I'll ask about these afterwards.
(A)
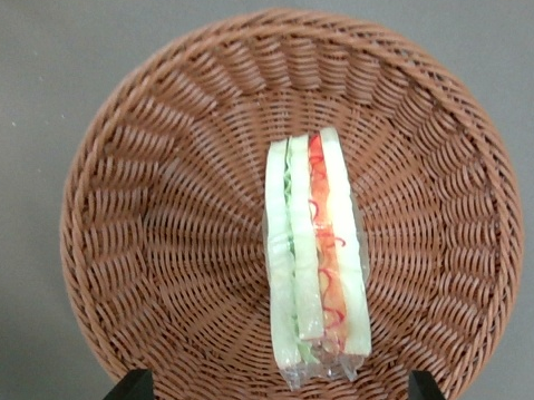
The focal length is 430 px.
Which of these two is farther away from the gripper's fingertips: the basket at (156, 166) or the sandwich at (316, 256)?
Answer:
the basket
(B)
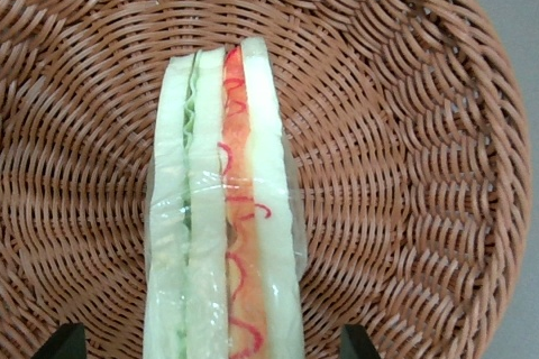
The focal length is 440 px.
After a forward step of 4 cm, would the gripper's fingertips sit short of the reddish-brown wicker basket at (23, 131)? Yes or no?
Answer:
yes
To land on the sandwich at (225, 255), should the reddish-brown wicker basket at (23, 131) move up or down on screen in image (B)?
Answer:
down
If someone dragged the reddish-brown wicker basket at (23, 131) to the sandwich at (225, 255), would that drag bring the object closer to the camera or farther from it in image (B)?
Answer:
closer
